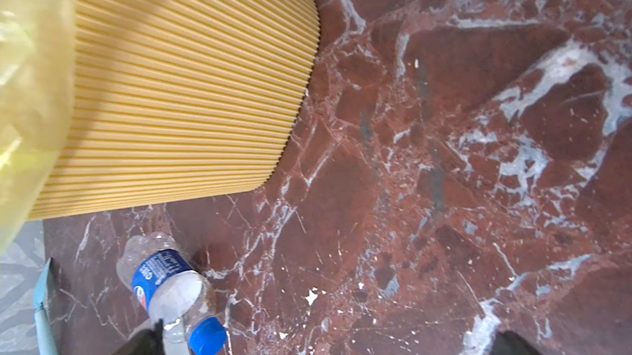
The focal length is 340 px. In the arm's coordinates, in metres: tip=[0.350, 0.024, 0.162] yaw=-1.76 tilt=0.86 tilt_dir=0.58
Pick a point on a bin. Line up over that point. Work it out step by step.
Bin: pixel (175, 57)
Where the gripper would land: (470, 259)
Error right in the picture ≈ -0.123 m
Error up in the picture ≈ 0.114 m
Picture right, in the arm's axes = (cos(yaw), sin(yaw)) = (cos(-1.76), sin(-1.76)) = (-0.188, -0.982)
Picture up, in the arm's axes = (-sin(yaw), cos(yaw)) = (0.982, -0.188)
Move = error right × picture right + error up × picture up = -0.123 × (-0.188, -0.982) + 0.114 × (0.982, -0.188) = (0.135, 0.099) m
New position = tip + move = (0.350, 0.024) + (0.135, 0.099) = (0.485, 0.123) m
Distance to move = √(0.135² + 0.099²) = 0.167 m
Already lined up (within 0.02 m)? 0.167 ≥ 0.02, so no
